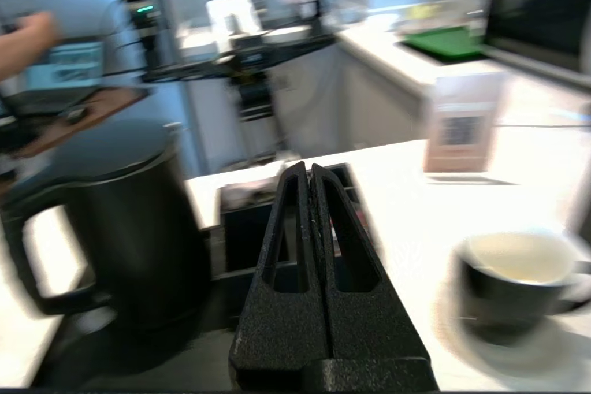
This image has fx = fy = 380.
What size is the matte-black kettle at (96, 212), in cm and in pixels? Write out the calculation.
Physical span ≈ 20.3 cm
Endpoints: (74, 136), (130, 325)
Span in pixels = √((130 - 74)² + (325 - 136)²) = 197 px
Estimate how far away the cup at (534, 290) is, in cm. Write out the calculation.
Physical span ≈ 8.1 cm
Endpoints: (531, 231), (537, 324)
Span in pixels = √((537 - 531)² + (324 - 231)²) = 93 px
Depth = focal length · physical span / span in pixels = 380 · 8.1 / 93 = 33.1 cm
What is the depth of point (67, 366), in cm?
38.1
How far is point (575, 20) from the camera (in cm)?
71.7
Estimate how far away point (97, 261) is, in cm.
35.5
